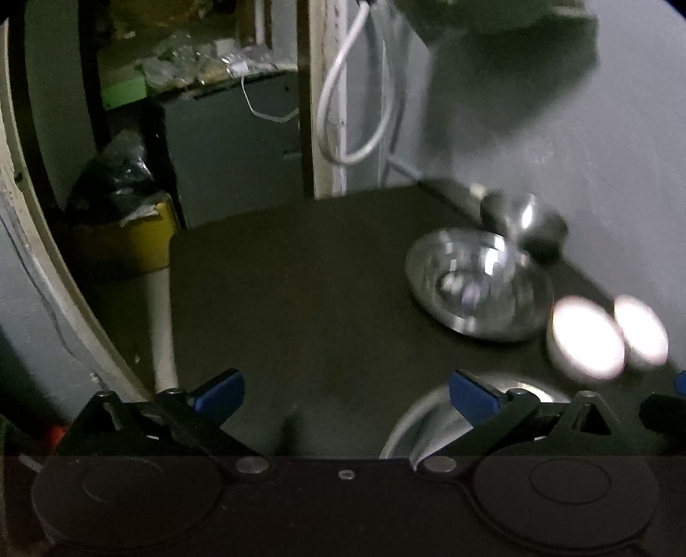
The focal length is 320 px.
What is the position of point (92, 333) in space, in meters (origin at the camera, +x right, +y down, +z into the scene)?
(-0.671, 0.107, 0.644)

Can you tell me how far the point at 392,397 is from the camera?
22.7 cm

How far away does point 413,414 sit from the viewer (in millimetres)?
182

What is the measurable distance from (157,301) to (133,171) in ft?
2.074

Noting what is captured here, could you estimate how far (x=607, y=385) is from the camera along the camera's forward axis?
222mm

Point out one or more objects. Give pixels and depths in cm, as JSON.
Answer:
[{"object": "yellow bin", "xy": [129, 240], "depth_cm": 127.6}]

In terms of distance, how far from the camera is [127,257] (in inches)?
52.15

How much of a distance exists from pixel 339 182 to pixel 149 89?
4.239ft

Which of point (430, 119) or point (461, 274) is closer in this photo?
point (461, 274)

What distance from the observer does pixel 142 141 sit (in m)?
1.213

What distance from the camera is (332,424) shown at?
0.211m

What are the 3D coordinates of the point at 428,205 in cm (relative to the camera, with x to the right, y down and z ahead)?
(12.2, -13.1, 46.0)

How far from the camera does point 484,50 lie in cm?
35.5

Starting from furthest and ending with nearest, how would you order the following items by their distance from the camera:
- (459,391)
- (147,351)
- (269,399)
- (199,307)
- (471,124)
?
(147,351) → (471,124) → (199,307) → (269,399) → (459,391)

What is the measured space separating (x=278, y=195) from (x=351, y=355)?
0.938 m

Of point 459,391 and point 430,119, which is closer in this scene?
point 459,391

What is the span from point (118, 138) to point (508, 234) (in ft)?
5.550

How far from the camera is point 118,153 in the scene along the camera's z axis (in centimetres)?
114.3
